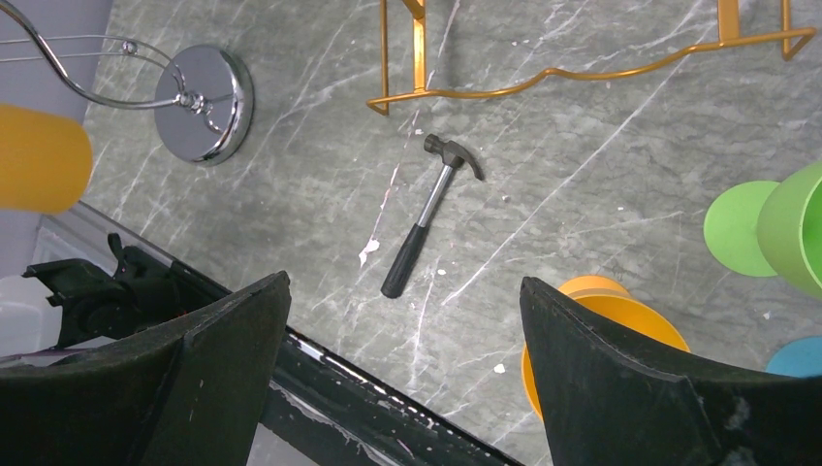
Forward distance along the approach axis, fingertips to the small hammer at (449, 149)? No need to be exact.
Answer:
Looks like 0.23 metres.
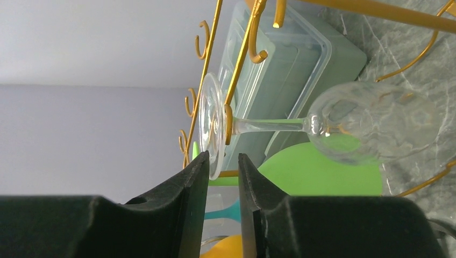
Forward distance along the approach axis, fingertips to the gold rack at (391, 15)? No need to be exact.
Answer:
Looks like 0.10 metres.
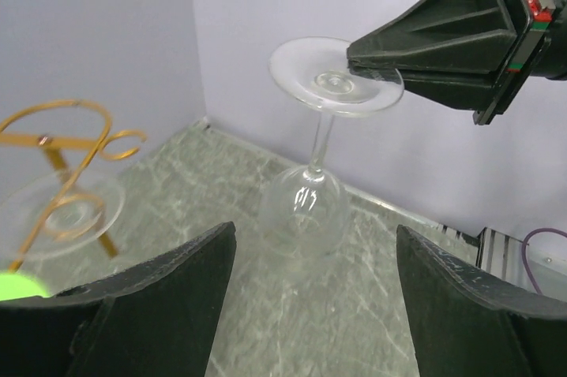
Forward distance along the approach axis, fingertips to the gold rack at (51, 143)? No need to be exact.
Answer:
Looks like 0.11 metres.
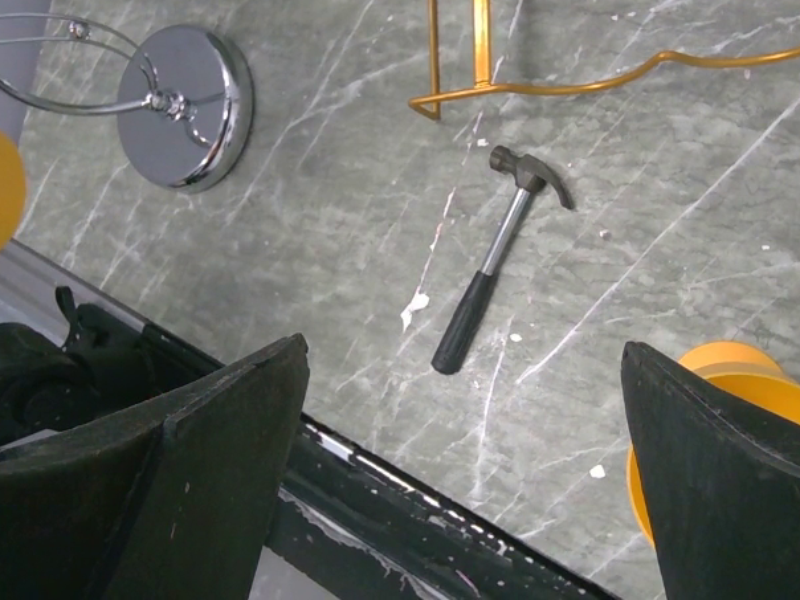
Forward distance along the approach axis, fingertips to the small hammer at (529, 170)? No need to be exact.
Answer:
Looks like 0.22 metres.
